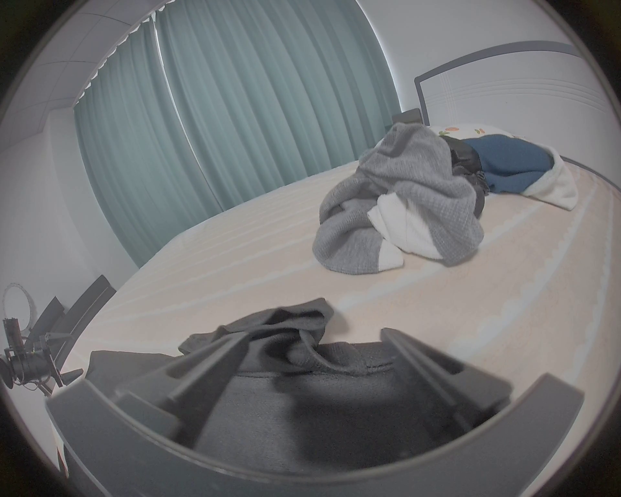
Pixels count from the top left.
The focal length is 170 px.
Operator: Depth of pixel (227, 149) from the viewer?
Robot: 1.110 metres
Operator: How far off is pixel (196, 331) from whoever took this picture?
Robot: 0.166 metres
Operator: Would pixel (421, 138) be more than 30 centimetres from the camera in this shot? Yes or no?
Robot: no
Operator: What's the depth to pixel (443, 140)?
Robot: 0.155 metres
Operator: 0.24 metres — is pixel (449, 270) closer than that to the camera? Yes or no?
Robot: yes
